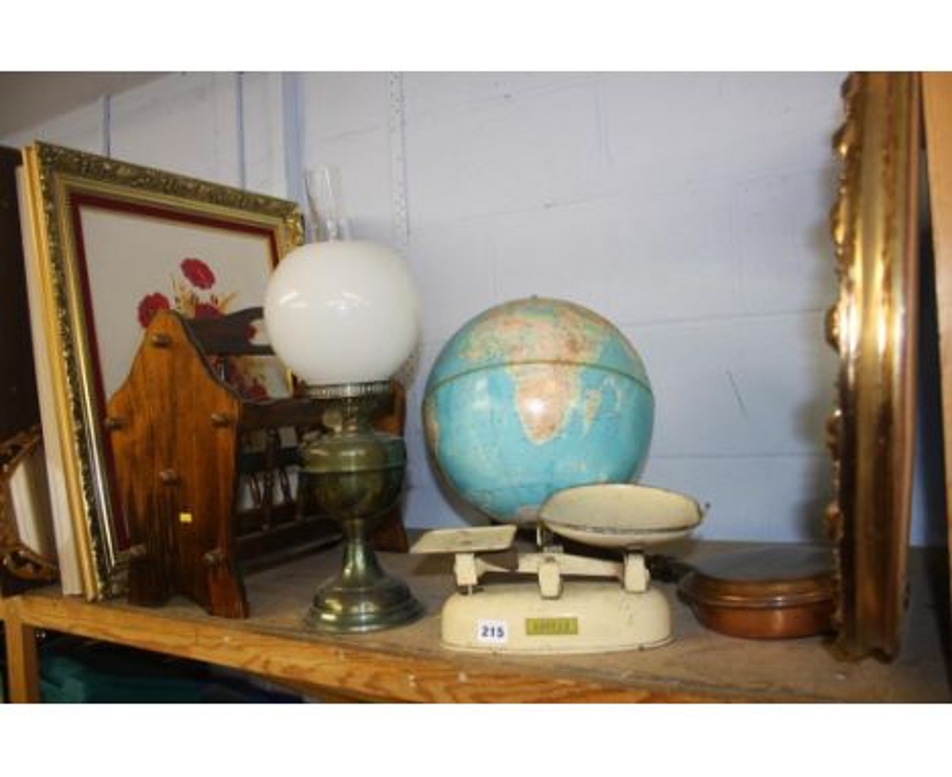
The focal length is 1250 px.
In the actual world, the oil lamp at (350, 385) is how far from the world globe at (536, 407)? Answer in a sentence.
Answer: The segment joining the oil lamp at (350, 385) and the world globe at (536, 407) has a length of 0.24 m.
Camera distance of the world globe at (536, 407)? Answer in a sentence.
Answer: In this image, the depth of the world globe at (536, 407) is roughly 1.61 m.
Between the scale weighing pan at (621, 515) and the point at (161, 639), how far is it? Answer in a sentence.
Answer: From the point at (161, 639) to the scale weighing pan at (621, 515) it is 0.64 m.
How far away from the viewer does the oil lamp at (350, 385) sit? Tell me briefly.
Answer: The depth of the oil lamp at (350, 385) is 1.59 m.
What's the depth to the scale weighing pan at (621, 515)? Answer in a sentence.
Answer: In this image, the depth of the scale weighing pan at (621, 515) is roughly 1.48 m.
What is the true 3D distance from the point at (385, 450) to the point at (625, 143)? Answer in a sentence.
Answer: Measured in 3D, the distance from the point at (385, 450) to the point at (625, 143) is 0.73 m.
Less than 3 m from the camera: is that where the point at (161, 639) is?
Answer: Yep
